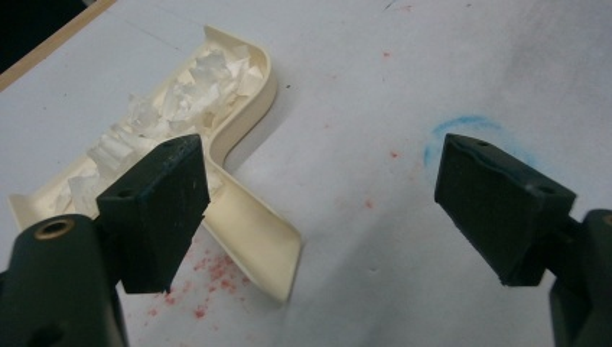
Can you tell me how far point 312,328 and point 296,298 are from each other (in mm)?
14

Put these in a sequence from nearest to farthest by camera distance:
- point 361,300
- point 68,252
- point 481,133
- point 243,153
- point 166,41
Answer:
point 68,252, point 361,300, point 481,133, point 243,153, point 166,41

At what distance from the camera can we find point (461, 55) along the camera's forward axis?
174 millimetres

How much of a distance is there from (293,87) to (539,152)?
0.440ft

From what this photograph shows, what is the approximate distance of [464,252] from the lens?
4.97 inches

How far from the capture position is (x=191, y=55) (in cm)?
24.5

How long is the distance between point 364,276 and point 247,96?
12.9 centimetres

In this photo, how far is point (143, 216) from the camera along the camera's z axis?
0.229 feet

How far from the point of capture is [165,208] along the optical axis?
79 mm

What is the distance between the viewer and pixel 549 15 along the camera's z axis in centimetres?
17.1

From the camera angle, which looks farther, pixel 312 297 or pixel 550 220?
pixel 312 297

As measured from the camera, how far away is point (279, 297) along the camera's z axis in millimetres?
138

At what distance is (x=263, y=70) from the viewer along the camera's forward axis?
197 mm

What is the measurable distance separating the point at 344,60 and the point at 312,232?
0.113 meters

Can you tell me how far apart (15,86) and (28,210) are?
179 millimetres

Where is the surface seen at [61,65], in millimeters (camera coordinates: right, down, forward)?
(-236, -104, 300)

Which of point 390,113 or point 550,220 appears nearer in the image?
point 550,220

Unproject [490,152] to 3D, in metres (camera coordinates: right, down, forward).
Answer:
(0.050, -0.006, 0.084)

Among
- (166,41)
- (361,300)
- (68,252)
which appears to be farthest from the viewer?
(166,41)

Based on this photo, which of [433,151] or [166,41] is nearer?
[433,151]

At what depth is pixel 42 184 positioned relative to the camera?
22.0 cm

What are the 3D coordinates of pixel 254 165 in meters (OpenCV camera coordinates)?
(-0.028, -0.004, 0.176)

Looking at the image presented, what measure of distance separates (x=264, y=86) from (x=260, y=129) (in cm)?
2.5
